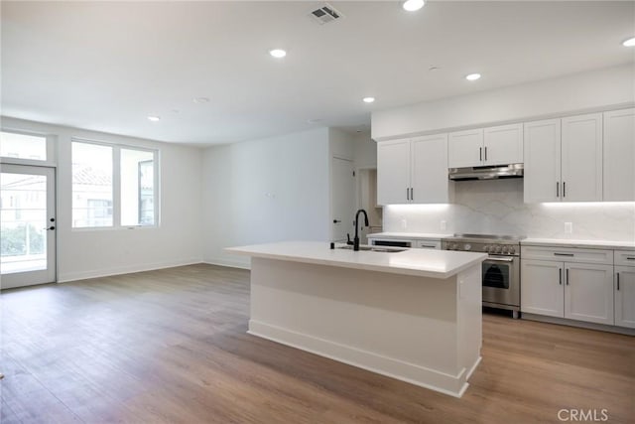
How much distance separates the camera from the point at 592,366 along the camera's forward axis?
279cm

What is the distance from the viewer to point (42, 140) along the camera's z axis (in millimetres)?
6102

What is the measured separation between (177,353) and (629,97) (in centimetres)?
501

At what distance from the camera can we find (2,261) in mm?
5586

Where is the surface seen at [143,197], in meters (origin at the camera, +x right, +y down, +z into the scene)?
(-3.79, -0.32, 7.58)

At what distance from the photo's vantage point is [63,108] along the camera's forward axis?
16.6ft

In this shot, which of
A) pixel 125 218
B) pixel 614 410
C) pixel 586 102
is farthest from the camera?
pixel 125 218

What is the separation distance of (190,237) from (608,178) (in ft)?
25.5

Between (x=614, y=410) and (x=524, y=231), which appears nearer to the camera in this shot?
(x=614, y=410)

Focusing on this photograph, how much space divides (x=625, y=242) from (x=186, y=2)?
481cm

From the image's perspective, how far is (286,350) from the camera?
3.17 metres

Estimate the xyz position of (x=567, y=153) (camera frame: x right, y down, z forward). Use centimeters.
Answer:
(279, -65, 389)

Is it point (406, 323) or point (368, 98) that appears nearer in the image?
point (406, 323)

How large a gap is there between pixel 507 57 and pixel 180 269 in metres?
6.91

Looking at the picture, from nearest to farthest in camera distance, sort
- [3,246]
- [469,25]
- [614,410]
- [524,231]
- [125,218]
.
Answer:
[614,410]
[469,25]
[524,231]
[3,246]
[125,218]

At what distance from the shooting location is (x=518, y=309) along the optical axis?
402 cm

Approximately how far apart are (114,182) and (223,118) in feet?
10.1

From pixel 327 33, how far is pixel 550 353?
11.0 feet

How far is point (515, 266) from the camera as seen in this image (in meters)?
4.03

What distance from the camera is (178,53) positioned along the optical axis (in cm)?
329

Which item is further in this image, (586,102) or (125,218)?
(125,218)

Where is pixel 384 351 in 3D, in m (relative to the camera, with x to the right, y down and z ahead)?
(0.52, 1.09, 2.72)

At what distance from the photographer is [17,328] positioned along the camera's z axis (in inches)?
149
